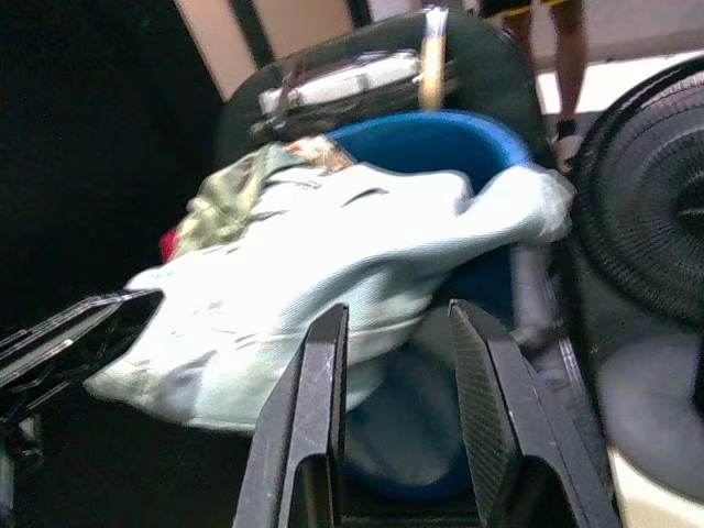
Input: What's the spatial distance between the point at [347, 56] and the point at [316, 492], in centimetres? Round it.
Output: I'd say 49cm.
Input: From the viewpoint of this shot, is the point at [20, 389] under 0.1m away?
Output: No.
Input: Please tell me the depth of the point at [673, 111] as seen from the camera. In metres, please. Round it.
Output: Around 0.51m.
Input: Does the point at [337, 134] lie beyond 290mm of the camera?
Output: Yes.
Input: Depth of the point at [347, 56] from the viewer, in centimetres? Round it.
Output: About 48cm from the camera.
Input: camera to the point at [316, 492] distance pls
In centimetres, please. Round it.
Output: It's roughly 7cm from the lens.
